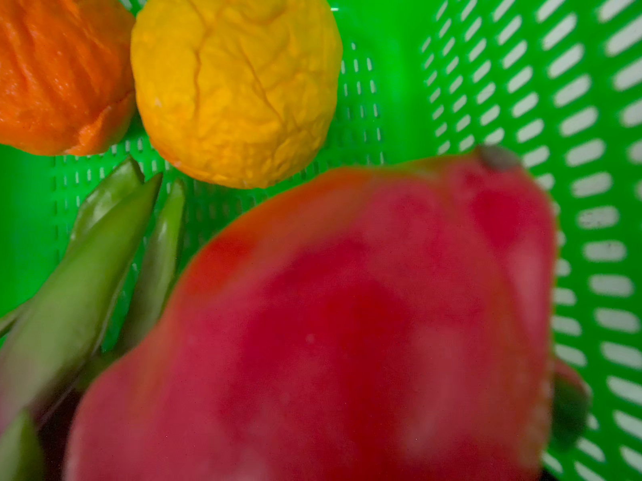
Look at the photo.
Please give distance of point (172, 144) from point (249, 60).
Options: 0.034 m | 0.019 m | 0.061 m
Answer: 0.034 m
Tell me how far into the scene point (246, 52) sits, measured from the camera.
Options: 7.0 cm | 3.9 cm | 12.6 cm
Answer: 7.0 cm
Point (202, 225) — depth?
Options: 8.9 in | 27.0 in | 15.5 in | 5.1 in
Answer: 5.1 in
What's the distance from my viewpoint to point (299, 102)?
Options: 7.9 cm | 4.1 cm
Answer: 7.9 cm
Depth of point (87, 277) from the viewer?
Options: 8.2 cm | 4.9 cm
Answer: 8.2 cm
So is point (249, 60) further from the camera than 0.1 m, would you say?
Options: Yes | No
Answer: No
